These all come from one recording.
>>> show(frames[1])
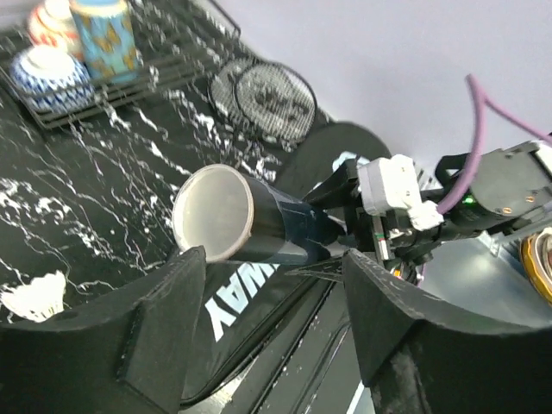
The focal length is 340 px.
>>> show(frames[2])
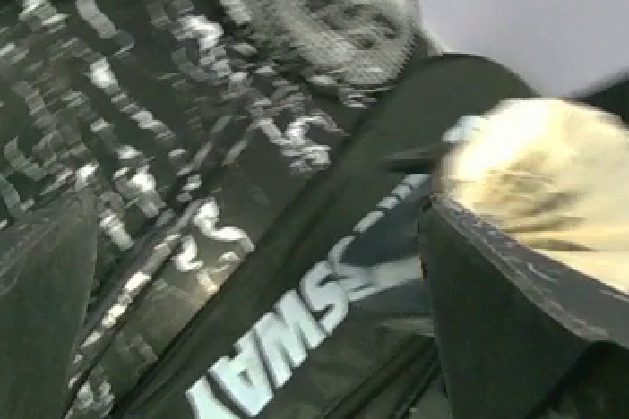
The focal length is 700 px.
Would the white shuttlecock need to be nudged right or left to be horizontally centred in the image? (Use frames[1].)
Right
